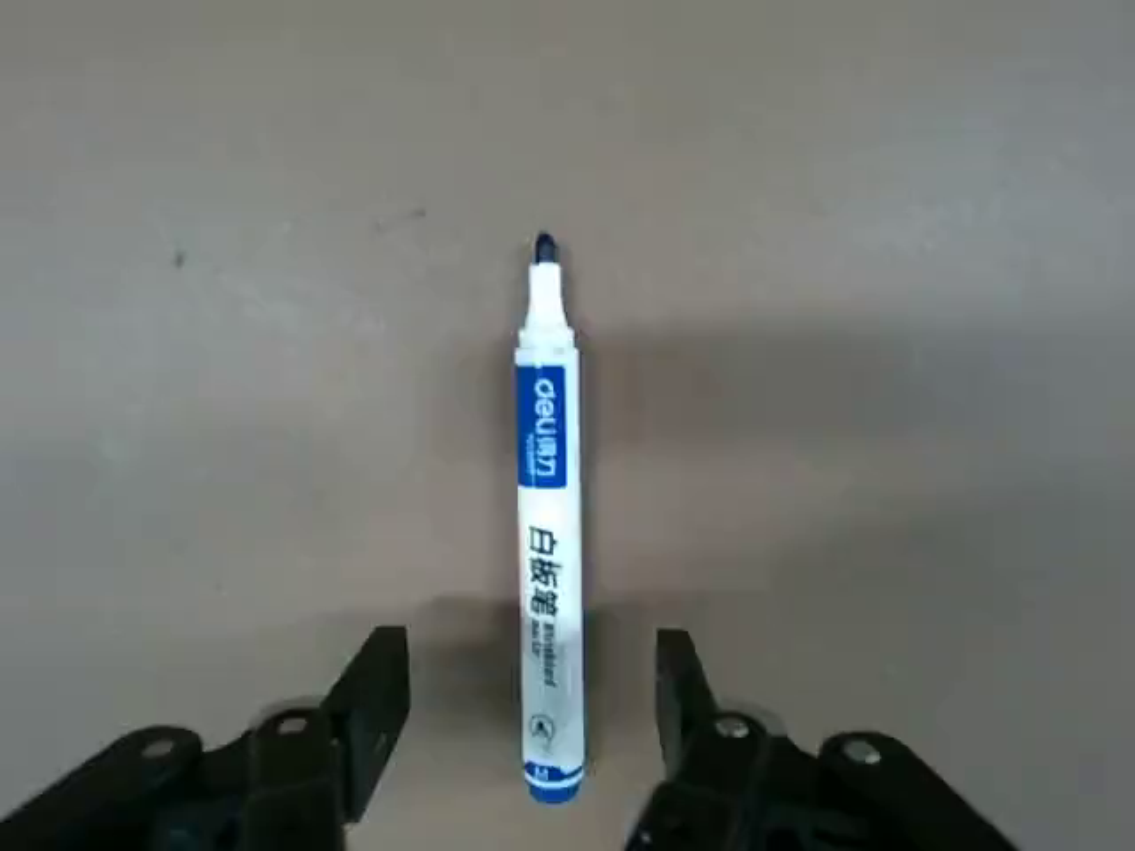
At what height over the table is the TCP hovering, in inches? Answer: 0.7 inches
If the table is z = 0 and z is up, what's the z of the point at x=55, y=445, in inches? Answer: 0.0 inches
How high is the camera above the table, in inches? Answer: 6.6 inches
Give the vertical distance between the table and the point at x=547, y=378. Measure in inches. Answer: 0.6 inches
